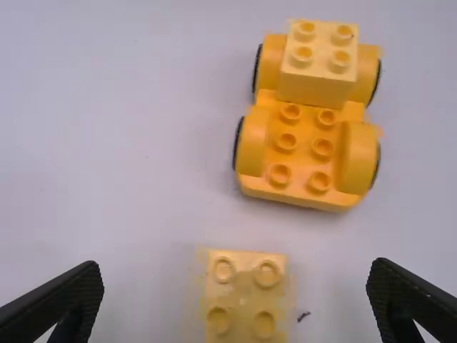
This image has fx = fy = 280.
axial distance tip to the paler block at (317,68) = 6 cm
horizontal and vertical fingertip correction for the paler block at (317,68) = right by 4 cm / up by 6 cm
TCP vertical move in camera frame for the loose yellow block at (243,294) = down
